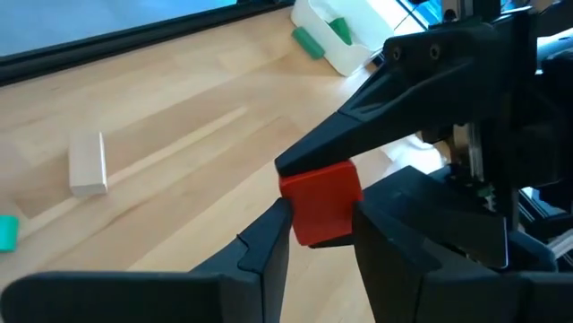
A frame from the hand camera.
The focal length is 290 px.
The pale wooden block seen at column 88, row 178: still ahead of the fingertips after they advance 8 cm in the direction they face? yes
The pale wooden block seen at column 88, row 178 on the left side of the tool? yes
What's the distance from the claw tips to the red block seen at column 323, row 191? Around 1.0 cm to the red block seen at column 323, row 191.
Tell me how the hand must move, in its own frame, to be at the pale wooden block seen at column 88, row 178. The hand-frame displacement from the fingertips to the pale wooden block seen at column 88, row 178 is 20.9 cm left, 5.5 cm down and 16.4 cm forward.
